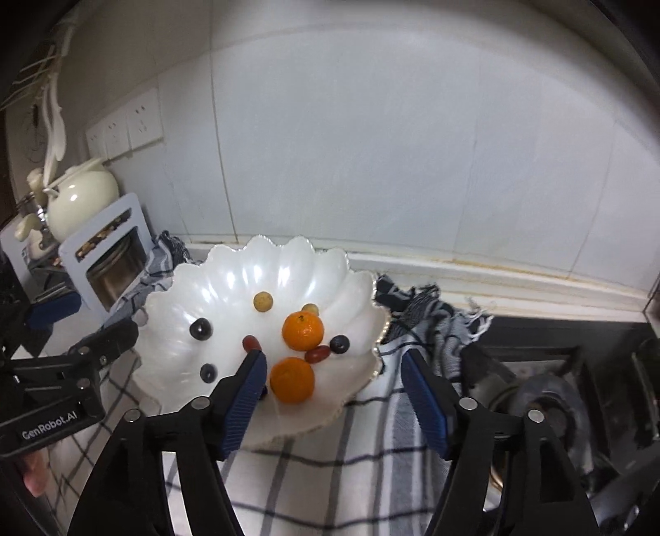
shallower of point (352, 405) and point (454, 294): point (352, 405)
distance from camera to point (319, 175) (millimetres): 307
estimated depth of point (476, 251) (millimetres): 335
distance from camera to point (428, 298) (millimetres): 304
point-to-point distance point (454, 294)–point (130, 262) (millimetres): 563
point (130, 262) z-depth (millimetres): 358
